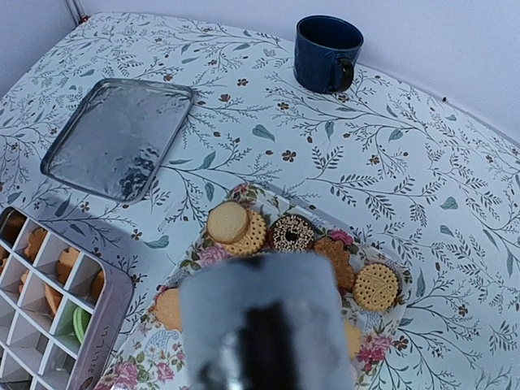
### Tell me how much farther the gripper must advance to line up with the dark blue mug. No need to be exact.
Roughly 11 inches.

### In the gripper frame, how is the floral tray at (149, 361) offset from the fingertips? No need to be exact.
Left: 4 inches / down: 6 inches / forward: 3 inches.

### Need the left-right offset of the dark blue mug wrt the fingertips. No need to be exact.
Right: 3 inches.

